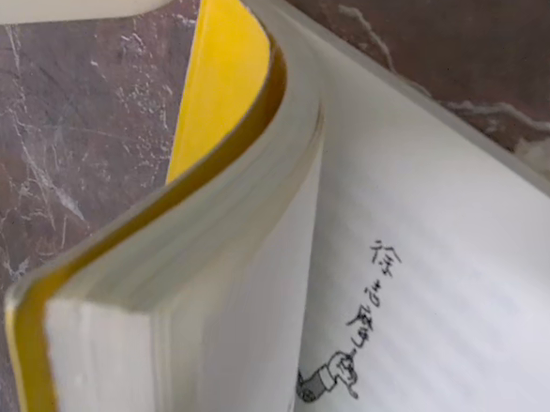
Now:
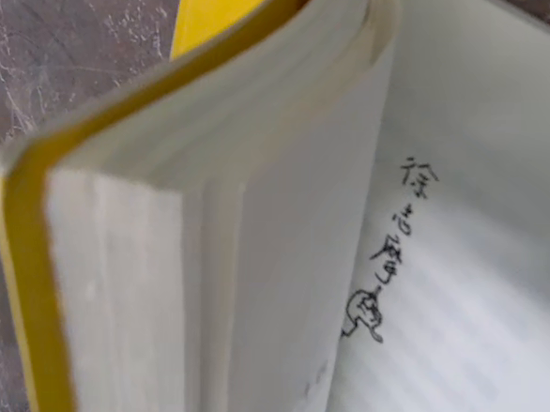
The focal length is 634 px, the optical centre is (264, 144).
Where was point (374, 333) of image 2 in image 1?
[351, 390]
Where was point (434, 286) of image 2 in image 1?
[398, 352]
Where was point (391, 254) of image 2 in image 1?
[364, 322]
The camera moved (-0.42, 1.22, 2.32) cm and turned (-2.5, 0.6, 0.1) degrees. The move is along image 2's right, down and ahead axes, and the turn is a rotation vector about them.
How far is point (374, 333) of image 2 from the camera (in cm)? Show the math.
In image 1: (351, 390)
Lens distortion: small, but non-square pixels can throw off triangulation
Depth ≈ 15.3 cm
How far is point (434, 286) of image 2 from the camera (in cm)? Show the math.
In image 1: (398, 352)
Lens distortion: small, but non-square pixels can throw off triangulation
Depth ≈ 13.9 cm
